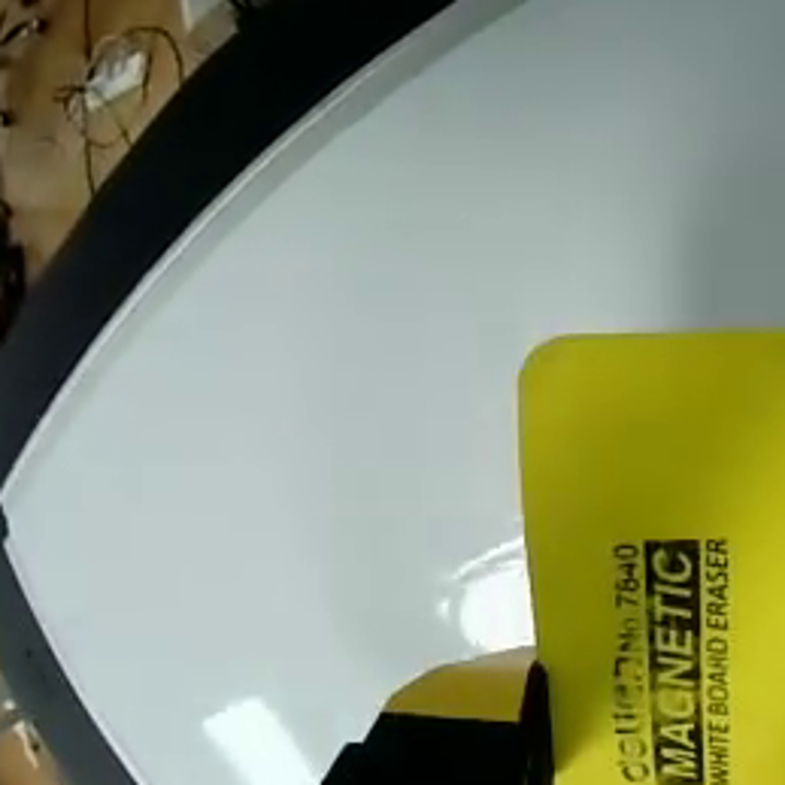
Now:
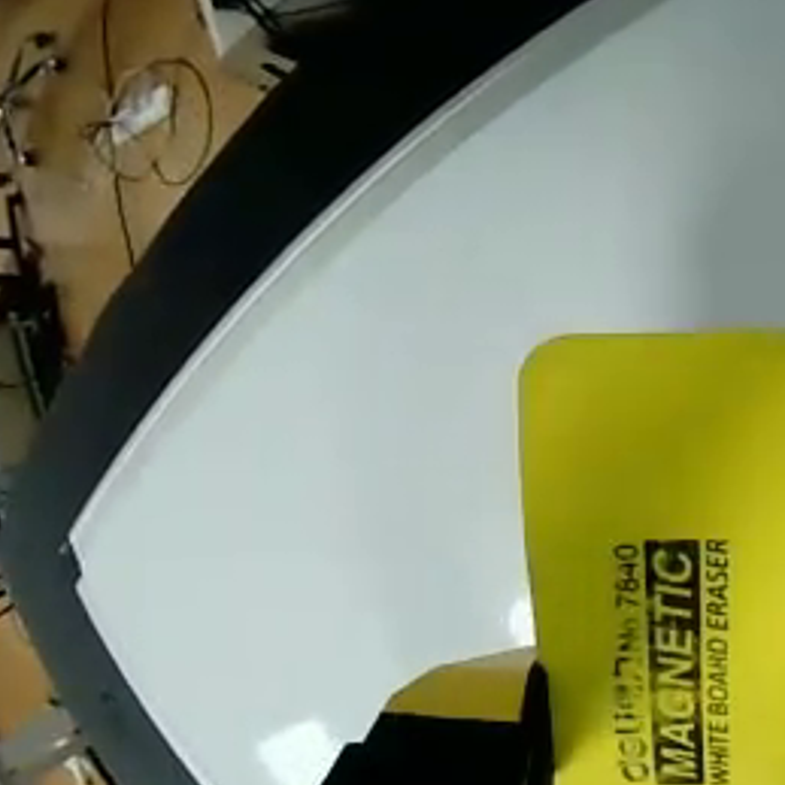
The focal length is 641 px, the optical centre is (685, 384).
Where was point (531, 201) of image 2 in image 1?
[397, 194]
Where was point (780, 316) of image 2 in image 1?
[625, 316]
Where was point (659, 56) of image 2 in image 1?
[528, 50]
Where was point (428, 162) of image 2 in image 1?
[311, 154]
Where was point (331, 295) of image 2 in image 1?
[223, 280]
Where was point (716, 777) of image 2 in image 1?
moved
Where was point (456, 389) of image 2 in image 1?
[322, 375]
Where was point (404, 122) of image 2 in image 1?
[294, 114]
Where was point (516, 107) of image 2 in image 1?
[392, 101]
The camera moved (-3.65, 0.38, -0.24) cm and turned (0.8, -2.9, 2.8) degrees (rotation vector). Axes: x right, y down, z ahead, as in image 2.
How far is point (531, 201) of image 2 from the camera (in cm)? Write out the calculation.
In image 1: (397, 194)
Lens distortion: too large to triangulate
Estimated depth: about 18.7 cm
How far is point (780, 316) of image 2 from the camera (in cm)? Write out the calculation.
In image 1: (625, 316)
Lens distortion: small
With the camera's turn undone = (625, 316) rotated by (-0.8, 2.9, -2.8) degrees = (655, 327)
Disparity in x = 655 - 780 = -125 px
Pixels from centre = 655 - 685 = -30 px
Depth = (focal length * move right - pixels from centre * move ahead) / disparity = (641 * (-3.65) - (-30) * (-0.24)) / (-125) = (-2339.65 - 7.2) / (-125) = -2346.85 / (-125) = 18.8 cm
